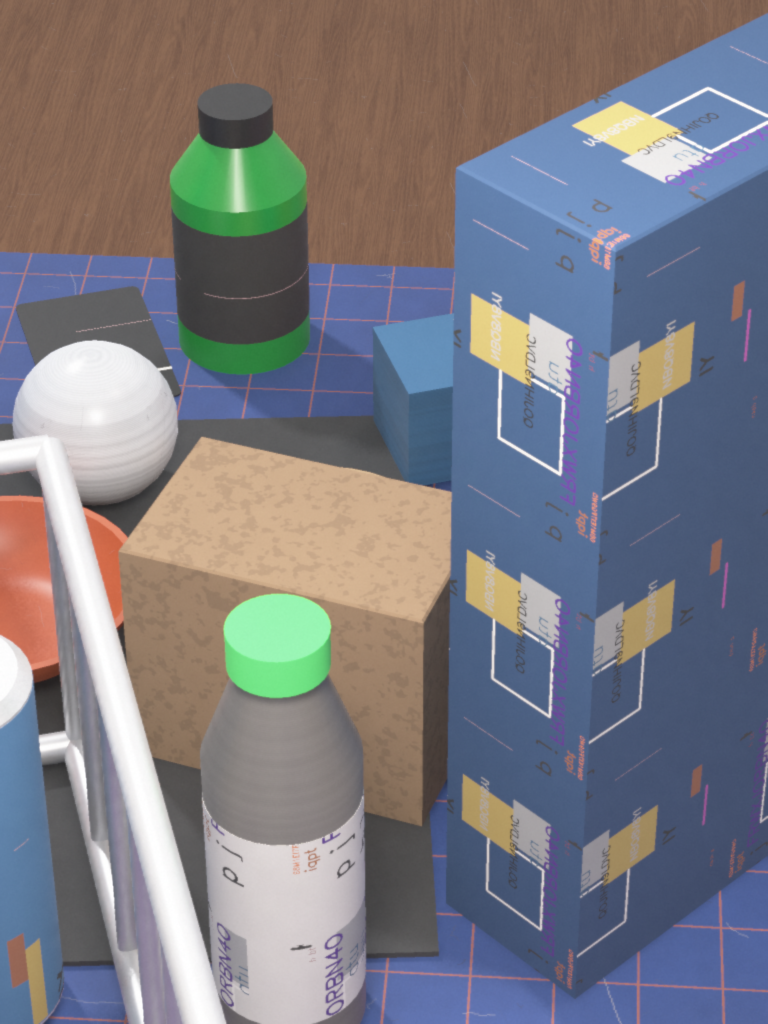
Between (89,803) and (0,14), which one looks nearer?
(89,803)

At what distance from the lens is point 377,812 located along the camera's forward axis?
953 millimetres

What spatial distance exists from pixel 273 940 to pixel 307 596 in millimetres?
122

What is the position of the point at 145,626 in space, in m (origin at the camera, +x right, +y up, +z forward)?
(-0.080, -0.038, 0.941)

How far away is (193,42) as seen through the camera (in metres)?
3.174

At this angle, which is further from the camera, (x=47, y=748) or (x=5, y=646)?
(x=47, y=748)

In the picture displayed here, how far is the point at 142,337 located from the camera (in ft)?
3.899

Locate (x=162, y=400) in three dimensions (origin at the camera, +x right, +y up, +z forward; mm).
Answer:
(-84, 42, 1068)

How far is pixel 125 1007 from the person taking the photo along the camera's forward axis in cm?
87.6

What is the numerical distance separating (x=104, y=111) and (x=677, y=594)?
90.87 inches

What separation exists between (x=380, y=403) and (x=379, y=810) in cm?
22.2

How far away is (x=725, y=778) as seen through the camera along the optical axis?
0.894 m

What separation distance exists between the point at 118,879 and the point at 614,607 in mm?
185

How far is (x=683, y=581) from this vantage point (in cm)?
82.0

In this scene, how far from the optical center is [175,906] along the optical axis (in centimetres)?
72.9

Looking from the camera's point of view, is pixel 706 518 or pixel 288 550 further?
pixel 288 550

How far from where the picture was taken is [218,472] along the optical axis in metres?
0.958
